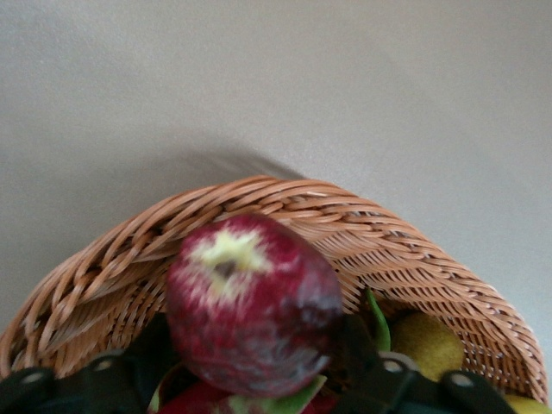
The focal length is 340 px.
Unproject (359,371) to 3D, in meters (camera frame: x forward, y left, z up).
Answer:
(0.121, -0.029, -0.058)

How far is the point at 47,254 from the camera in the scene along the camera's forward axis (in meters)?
0.178

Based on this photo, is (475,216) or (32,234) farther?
(475,216)

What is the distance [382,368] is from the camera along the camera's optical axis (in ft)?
0.354

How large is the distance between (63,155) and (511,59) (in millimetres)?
290

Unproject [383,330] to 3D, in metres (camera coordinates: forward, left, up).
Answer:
(0.218, -0.068, -0.079)

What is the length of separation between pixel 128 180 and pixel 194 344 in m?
0.102

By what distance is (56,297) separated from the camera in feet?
0.391

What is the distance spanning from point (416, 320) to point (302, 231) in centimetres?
12.1

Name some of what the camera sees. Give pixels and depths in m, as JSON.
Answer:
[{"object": "dark red apple", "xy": [251, 302], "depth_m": 0.116}, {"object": "wicker basket", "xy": [284, 198], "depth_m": 0.138}]

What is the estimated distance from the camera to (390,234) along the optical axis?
167 millimetres

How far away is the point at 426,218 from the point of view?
0.243 metres

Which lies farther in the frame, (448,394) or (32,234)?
(32,234)

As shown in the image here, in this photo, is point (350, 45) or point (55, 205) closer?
point (55, 205)

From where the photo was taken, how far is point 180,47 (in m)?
0.172

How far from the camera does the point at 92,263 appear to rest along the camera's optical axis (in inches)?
4.81

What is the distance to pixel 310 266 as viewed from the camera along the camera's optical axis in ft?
0.416

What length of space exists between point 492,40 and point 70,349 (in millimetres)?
306
